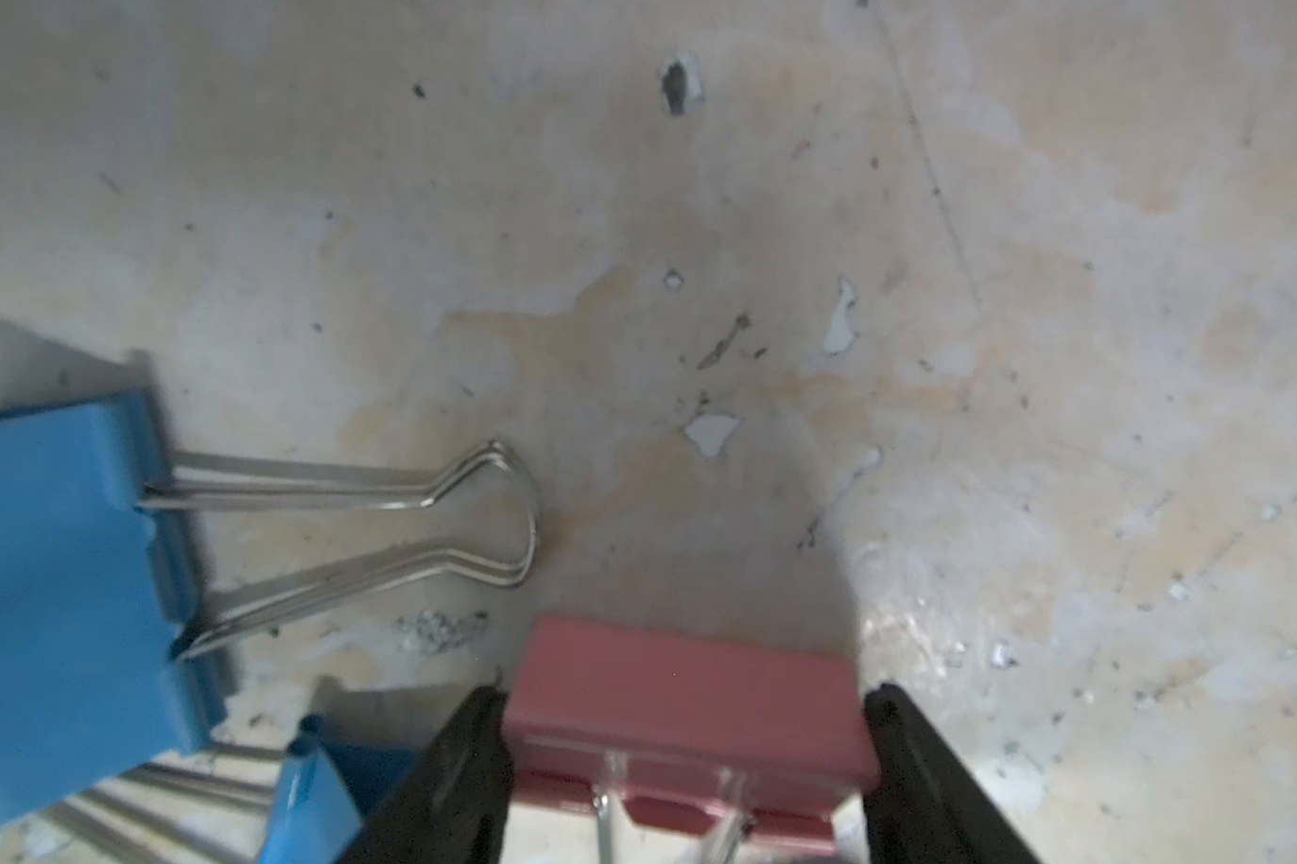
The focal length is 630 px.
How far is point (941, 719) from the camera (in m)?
0.104
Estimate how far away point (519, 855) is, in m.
0.108
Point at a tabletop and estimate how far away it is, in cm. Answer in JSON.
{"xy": [1095, 180], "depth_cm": 9.1}
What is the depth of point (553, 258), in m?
0.092
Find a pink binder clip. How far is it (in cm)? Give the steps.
Pixel: (681, 718)
Edge pixels: (512, 755), (841, 804)
Size in pixels = √((841 - 512)² + (804 - 755)²) = 333 px
Real size ≈ 4.4 cm
Depth = focal length × real size / size in pixels = 630 × 4.4 / 333 = 8.3 cm
